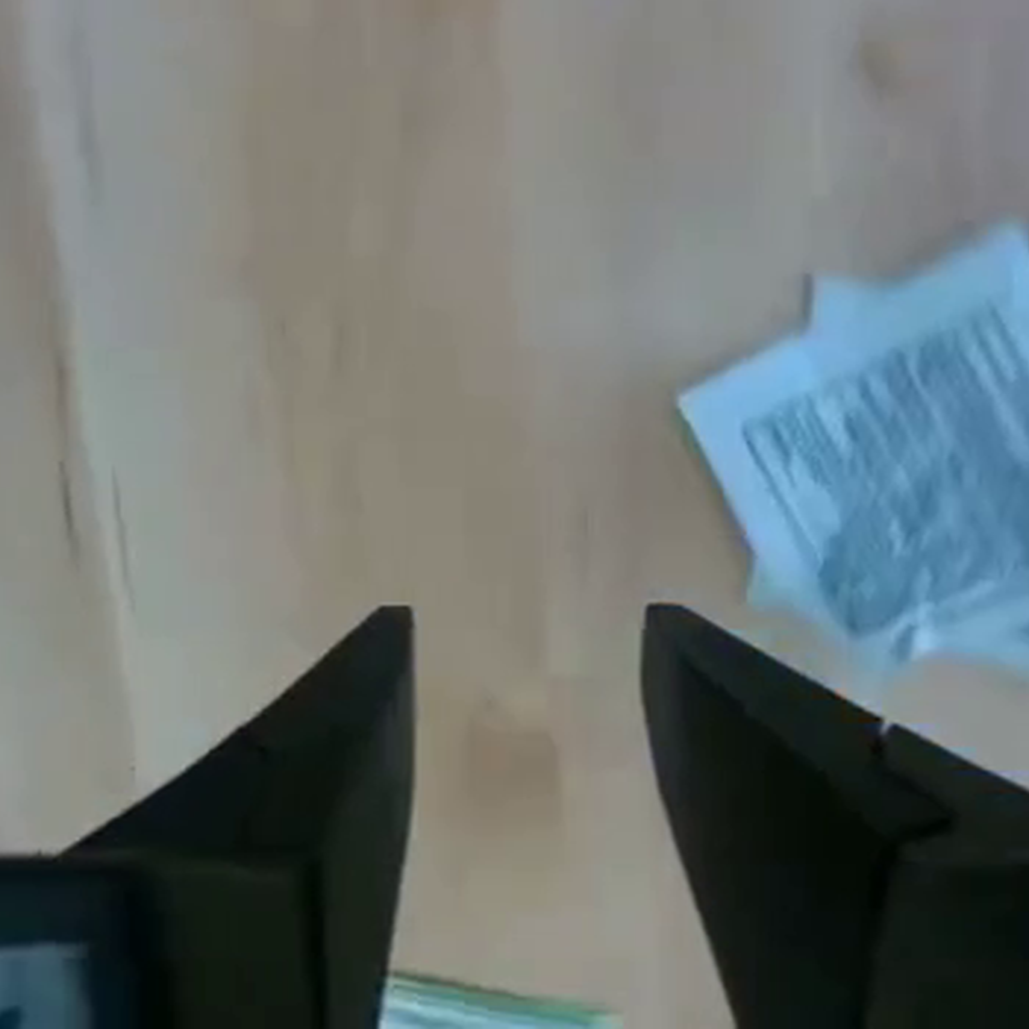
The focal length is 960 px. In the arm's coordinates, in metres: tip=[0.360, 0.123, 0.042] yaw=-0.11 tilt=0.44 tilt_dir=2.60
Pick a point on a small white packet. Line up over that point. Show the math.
Small white packet: pixel (945, 504)
Where the gripper would land: (642, 571)
Error right in the image ≈ 0.042 m
Error up in the image ≈ 0.014 m
Image right, in the arm's axes = (cos(yaw), sin(yaw)) = (cos(-0.11), sin(-0.11)) = (0.994, -0.110)
Image up, in the arm's axes = (-sin(yaw), cos(yaw)) = (0.110, 0.994)
Move = error right * image right + error up * image up = 0.042 * (0.994, -0.110) + 0.014 * (0.110, 0.994) = (0.043, 0.009) m
Target = tip + move = (0.360, 0.123) + (0.043, 0.009) = (0.403, 0.132) m
Distance to move = sqrt(0.043^2 + 0.009^2) = 0.044 m
Lined up already (within 0.02 m)? 0.044 >= 0.02, so no
